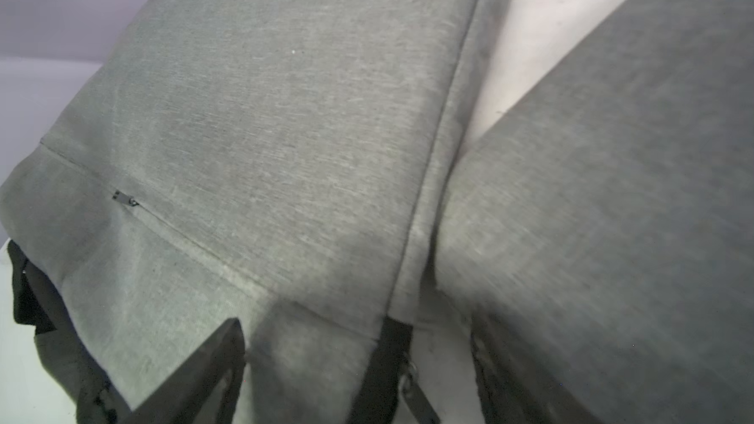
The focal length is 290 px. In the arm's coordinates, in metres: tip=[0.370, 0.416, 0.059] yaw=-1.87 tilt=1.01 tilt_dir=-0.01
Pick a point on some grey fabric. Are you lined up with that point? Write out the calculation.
Grey fabric: at (601, 237)
Where the gripper would land if lowered vertically: (356, 334)
Error right in the picture ≈ 0.075 m
Error up in the picture ≈ 0.024 m
Picture right, in the arm's axes = (cos(yaw), sin(yaw)) = (cos(-1.87), sin(-1.87)) = (-0.295, -0.956)
Picture up, in the arm's axes = (-sin(yaw), cos(yaw)) = (0.956, -0.295)
Move = error right × picture right + error up × picture up = 0.075 × (-0.295, -0.956) + 0.024 × (0.956, -0.295) = (0.001, -0.079) m
Target = tip + move = (0.370, 0.416) + (0.001, -0.079) = (0.371, 0.337) m
Length of the move = √(0.001² + (-0.079)²) = 0.079 m
Lined up (within 0.02 m)? 0.079 ≥ 0.02, so no
